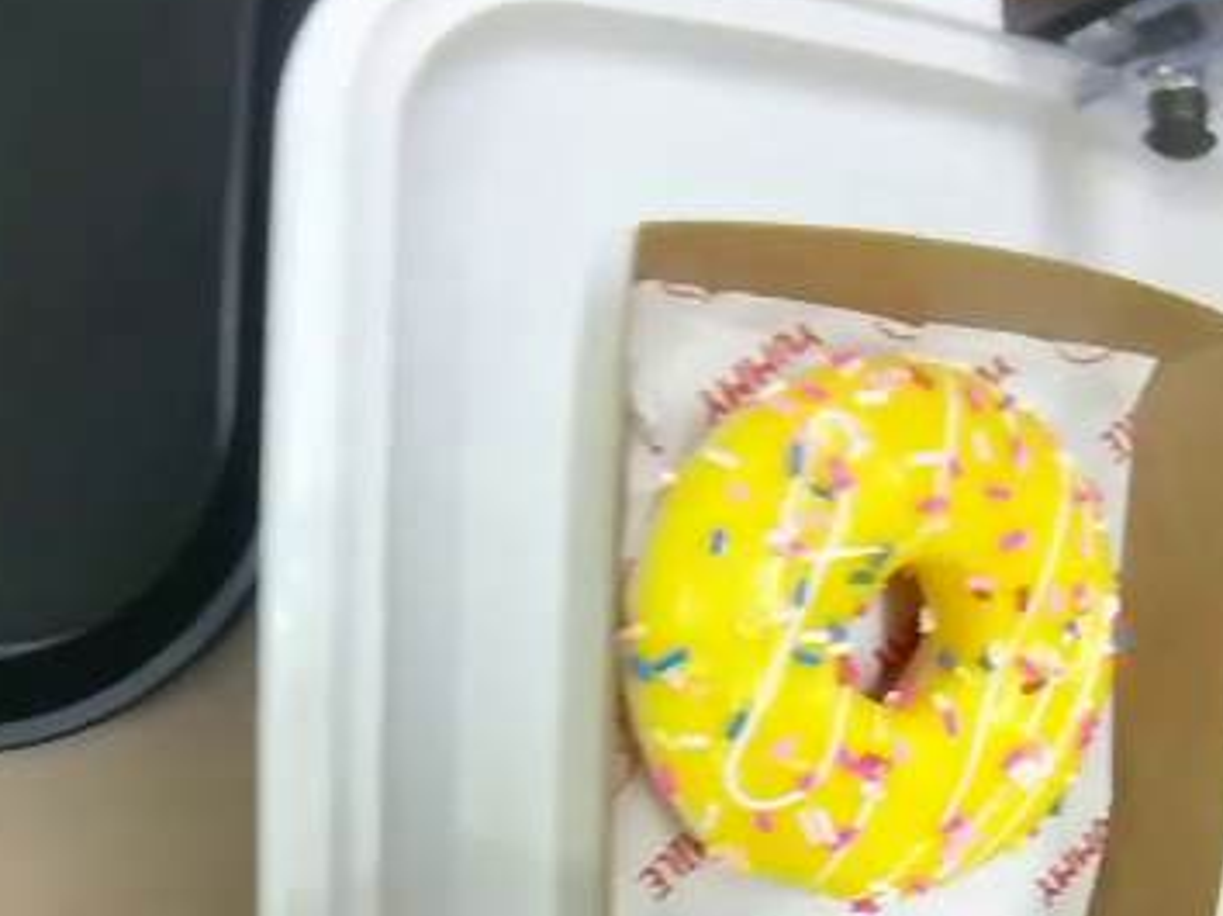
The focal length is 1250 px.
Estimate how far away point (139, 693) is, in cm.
19.5
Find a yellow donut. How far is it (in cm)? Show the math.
Pixel: (868, 471)
Edges: (790, 881), (959, 372)
Size in the image = √((959 − 790)² + (881 − 372)²) = 536 px
Actual size ≈ 8.8 cm
Depth = focal length × actual size ÷ size in the image = 1250 × 8.8 ÷ 536 = 20.5 cm
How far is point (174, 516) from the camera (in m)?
0.204
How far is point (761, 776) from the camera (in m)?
0.192
